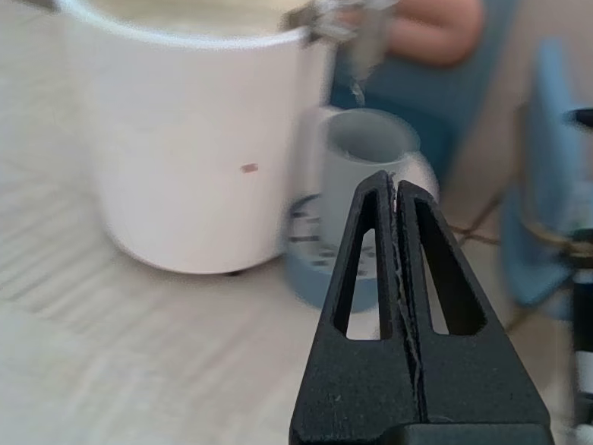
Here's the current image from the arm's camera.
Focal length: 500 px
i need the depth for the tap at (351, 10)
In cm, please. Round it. I'd estimate 37 centimetres.
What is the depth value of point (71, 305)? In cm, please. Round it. 48 centimetres from the camera.
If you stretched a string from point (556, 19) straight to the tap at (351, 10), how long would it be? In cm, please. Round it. That's roughly 103 centimetres.
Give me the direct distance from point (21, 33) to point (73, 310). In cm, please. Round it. I get 61 centimetres.
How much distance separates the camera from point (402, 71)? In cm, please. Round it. I'd say 136 centimetres.
